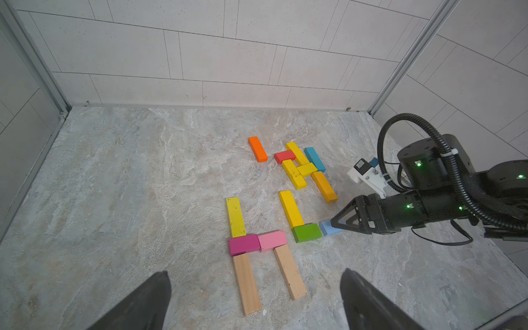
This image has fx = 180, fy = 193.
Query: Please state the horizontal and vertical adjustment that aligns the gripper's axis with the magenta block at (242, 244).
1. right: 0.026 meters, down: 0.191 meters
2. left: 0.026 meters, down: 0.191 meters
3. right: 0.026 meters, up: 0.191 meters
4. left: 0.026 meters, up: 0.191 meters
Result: 2. left: 0.026 meters, down: 0.191 meters
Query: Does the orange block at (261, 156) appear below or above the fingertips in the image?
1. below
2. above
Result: 2. above
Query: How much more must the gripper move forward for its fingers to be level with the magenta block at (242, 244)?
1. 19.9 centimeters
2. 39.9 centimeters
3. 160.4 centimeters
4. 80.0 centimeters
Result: 1. 19.9 centimeters
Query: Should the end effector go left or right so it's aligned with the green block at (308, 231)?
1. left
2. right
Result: 2. right
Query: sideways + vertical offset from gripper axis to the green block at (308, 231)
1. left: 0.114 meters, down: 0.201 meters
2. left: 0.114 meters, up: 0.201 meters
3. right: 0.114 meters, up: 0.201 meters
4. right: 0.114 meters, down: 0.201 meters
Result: 4. right: 0.114 meters, down: 0.201 meters
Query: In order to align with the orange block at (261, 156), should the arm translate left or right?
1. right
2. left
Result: 1. right
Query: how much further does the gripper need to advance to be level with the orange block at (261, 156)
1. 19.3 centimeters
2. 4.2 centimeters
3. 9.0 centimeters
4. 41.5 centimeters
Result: 4. 41.5 centimeters
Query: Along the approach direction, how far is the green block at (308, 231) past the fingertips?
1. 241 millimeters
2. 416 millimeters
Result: 1. 241 millimeters
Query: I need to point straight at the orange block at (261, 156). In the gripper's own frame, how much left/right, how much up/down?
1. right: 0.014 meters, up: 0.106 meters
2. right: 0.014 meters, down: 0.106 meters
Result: 2. right: 0.014 meters, down: 0.106 meters
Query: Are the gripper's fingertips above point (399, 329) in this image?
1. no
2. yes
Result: 2. yes
